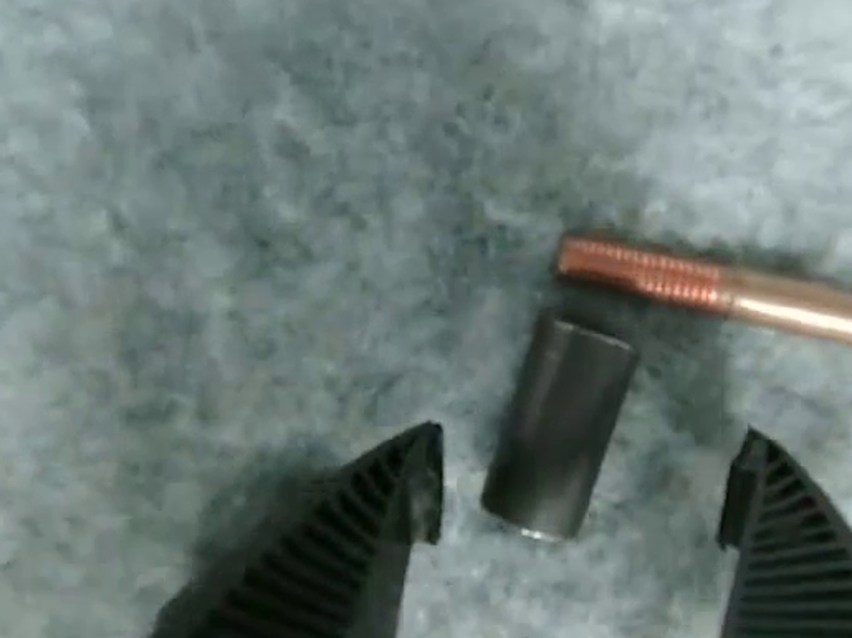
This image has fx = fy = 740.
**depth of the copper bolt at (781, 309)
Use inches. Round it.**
About 5 inches.

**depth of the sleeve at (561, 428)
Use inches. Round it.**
About 5 inches.

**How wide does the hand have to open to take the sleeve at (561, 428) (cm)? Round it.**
I'd say 2 centimetres.

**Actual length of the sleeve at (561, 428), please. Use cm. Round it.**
Best guess, 3 centimetres.

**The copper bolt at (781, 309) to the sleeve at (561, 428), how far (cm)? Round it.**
Around 4 centimetres, point to point.

